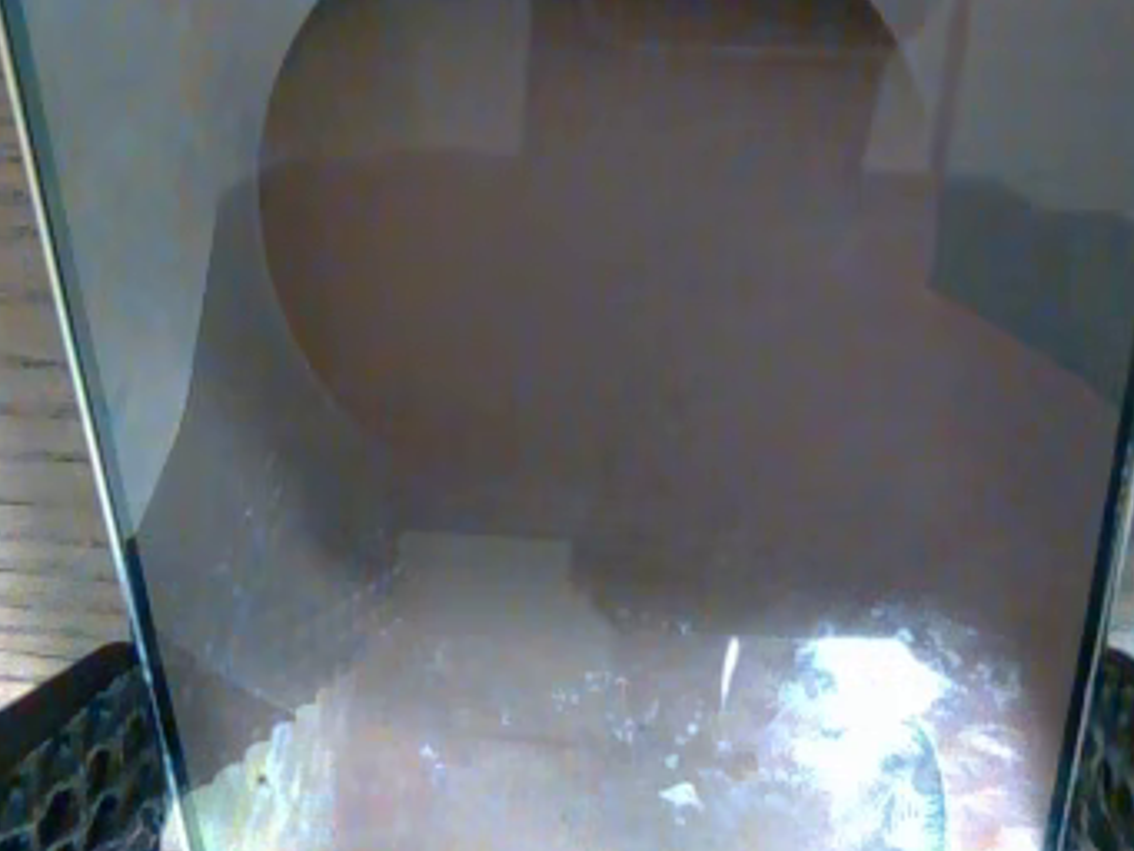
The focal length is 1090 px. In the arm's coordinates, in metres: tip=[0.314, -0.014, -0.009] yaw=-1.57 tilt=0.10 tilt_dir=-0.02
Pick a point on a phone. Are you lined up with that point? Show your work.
Phone: pixel (610, 74)
Going straight down, the gripper lands at: (602, 701)
Error right in the image ≈ 0.000 m
Error up in the image ≈ 0.054 m
Image right, in the arm's axes = (cos(yaw), sin(yaw)) = (cos(-1.57), sin(-1.57)) = (0.001, -1.000)
Image up, in the arm's axes = (-sin(yaw), cos(yaw)) = (1.000, 0.001)
Move = error right · image right + error up · image up = 0.000 · (0.001, -1.000) + 0.054 · (1.000, 0.001) = (0.054, 0.000) m
Goal = tip + move = (0.314, -0.014) + (0.054, 0.000) = (0.368, -0.014) m
Length of the move = √(0.054² + 0.000²) = 0.054 m
Lined up (within 0.02 m)? 0.054 ≥ 0.02, so no
